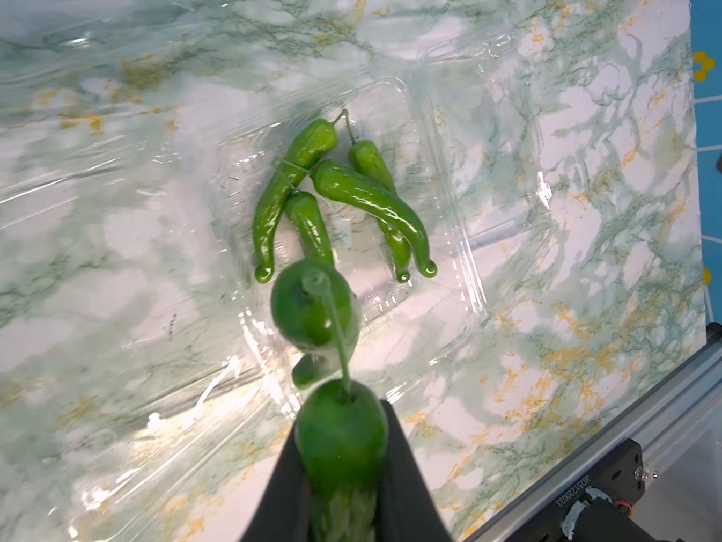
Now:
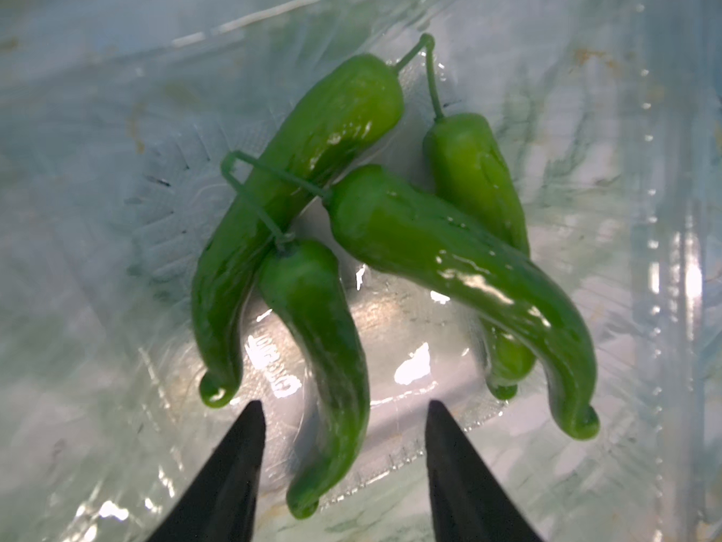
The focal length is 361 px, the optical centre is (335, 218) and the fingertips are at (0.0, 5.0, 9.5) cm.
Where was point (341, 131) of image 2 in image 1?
[314, 148]
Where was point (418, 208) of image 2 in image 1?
[347, 173]
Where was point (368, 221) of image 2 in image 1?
[328, 180]
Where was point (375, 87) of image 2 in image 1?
[325, 130]
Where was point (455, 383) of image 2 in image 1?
[380, 283]
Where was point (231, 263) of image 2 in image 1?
[272, 205]
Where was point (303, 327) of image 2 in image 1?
[303, 226]
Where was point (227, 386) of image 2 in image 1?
[269, 271]
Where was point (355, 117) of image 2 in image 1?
[319, 142]
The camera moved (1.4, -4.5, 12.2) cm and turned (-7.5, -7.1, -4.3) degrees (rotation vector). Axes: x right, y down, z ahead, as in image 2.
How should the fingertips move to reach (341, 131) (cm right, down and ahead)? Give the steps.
Same point in image 1: (314, 148)
Lens distortion: small, but non-square pixels can throw off triangulation
Depth by eye ≈ 9.2 cm
Right of the camera = (x − centre x) × depth ÷ focal length = (341 − 335) × 9.2 ÷ 361 = 0.2 cm
Down from the camera = (y − centre y) × depth ÷ focal length = (131 − 218) × 9.2 ÷ 361 = -2.2 cm
From the fingertips = (right, down, depth) − fingertips = (0.2, -2.2, 9.2) − (0.0, 5.0, 9.5) = (0.2, -7.2, -0.3) cm
Between the fingers? no
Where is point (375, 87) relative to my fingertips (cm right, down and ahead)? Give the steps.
Same point in image 1: (325, 130)
Lens distortion: small
With the camera's turn undone = (325, 130) rotated by (7.5, 7.1, 4.3) degrees = (379, 79)
Parallax in y = 79 − 87 = -8 px, too small to triangulate
Depth by eye ≈ 9.1 cm
Right of the camera ≈ 1.0 cm
Down from the camera ≈ -3.1 cm
From the fingertips = (right, down, depth) − fingertips = (1.0, -3.1, 9.1) − (0.0, 5.0, 9.5) = (1.0, -8.1, -0.4) cm
Between the fingers? no
